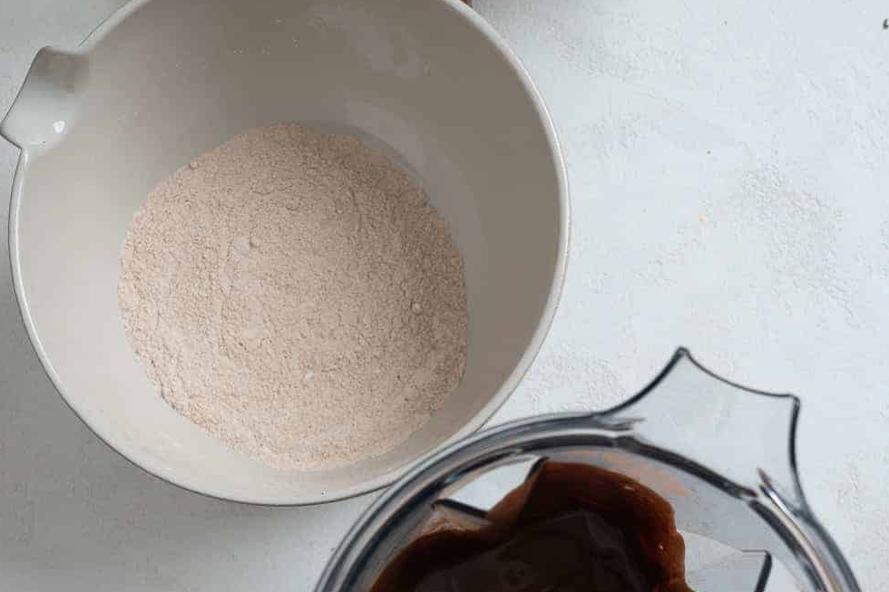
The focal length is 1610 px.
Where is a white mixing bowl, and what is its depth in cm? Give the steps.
Position in the image: (266, 79)
Edge pixels: (12, 236), (550, 123)
Size in the image = sqrt((550 - 12)^2 + (236 - 123)^2) = 550 px
Real size ≈ 21.6 cm
Depth = focal length * real size / size in the image = 1610 * 21.6 / 550 = 63.2 cm
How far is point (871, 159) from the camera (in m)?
0.679
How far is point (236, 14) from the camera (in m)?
0.631
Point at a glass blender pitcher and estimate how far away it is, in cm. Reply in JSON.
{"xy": [735, 575], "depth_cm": 56.1}
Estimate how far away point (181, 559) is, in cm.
67.5
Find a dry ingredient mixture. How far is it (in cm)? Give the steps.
Position in the image: (296, 296)
Edge pixels: (151, 192), (443, 401)
Size in the image = sqrt((443 - 151)^2 + (401 - 192)^2) = 359 px
Real size ≈ 14.7 cm
Depth = focal length * real size / size in the image = 1610 * 14.7 / 359 = 65.9 cm
